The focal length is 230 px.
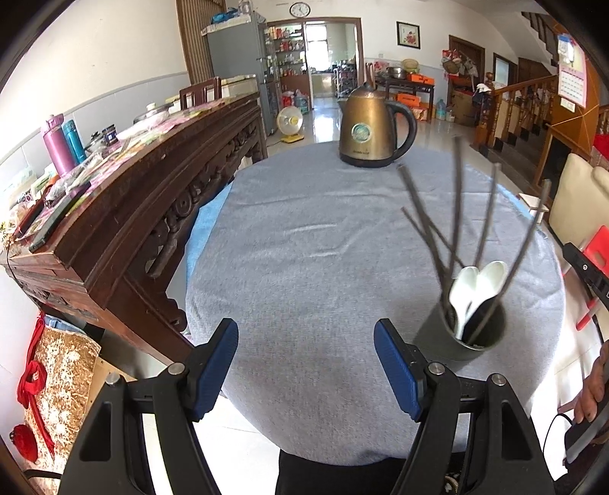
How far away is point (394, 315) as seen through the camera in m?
0.289

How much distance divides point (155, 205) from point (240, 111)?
21.50 inches

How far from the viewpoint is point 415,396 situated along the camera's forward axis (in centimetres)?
6.2

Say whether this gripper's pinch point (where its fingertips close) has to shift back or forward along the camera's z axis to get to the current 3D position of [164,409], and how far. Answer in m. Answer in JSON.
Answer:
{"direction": "back", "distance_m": 0.079}

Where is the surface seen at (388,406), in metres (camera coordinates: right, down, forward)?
(0.094, 0.160, 0.211)

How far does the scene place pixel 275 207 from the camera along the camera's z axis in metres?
0.479

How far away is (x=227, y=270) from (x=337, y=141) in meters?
0.626

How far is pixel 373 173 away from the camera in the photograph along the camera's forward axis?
1.819 ft

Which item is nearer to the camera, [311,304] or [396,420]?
[396,420]

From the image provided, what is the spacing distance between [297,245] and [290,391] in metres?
0.237

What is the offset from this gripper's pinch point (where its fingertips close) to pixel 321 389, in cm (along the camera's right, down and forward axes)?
(2.0, 10.9, 10.5)

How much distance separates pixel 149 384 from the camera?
65mm

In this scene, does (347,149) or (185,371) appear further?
(347,149)

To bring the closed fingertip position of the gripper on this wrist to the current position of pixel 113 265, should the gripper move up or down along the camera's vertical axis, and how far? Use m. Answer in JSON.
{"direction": "up", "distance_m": 0.029}

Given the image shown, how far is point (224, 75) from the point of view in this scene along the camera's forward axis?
2.087m

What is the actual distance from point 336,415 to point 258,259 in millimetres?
265

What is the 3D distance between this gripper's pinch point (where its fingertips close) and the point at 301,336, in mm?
164

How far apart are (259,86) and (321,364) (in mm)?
3015

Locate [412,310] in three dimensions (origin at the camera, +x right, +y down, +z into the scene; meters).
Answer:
(0.148, 0.066, 0.290)

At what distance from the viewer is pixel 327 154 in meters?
0.658

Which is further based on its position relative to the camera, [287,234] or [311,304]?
[287,234]

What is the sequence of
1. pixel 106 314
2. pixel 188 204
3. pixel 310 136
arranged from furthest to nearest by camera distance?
pixel 310 136, pixel 188 204, pixel 106 314

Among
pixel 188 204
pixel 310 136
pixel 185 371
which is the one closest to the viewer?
pixel 185 371

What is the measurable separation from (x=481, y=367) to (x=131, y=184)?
55.2cm

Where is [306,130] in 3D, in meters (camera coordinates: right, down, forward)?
(0.031, -1.780, 2.822)

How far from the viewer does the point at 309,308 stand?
0.310 metres

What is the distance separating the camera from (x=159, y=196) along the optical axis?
339 millimetres
